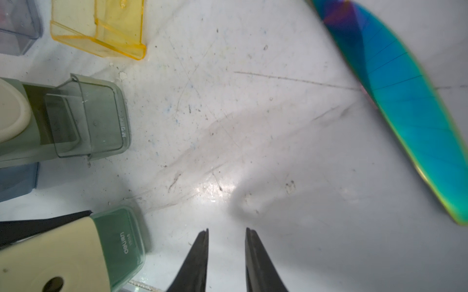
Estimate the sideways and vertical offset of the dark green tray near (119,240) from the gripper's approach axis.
Left: 87 mm; down: 33 mm
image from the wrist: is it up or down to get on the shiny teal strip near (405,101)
Up
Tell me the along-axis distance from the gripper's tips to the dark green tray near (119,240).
22 mm
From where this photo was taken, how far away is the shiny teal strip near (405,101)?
71 mm
